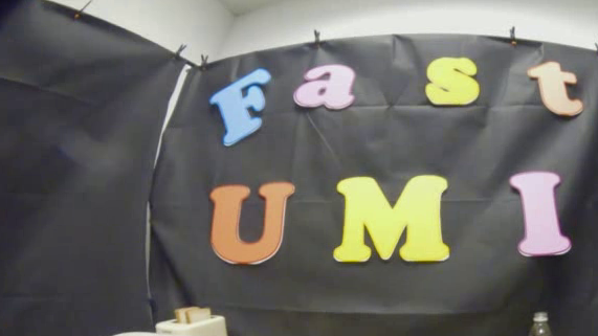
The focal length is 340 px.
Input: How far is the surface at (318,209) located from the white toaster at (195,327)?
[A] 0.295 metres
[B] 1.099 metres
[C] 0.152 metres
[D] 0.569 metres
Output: D
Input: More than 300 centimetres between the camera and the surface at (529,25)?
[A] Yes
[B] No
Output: B
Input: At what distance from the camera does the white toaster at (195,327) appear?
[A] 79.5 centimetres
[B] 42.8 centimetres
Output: A
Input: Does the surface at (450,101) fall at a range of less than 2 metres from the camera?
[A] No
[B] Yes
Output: B
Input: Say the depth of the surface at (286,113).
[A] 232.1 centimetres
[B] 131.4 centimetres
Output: B
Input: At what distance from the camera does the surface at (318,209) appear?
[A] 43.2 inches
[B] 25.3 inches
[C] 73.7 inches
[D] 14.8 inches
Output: A
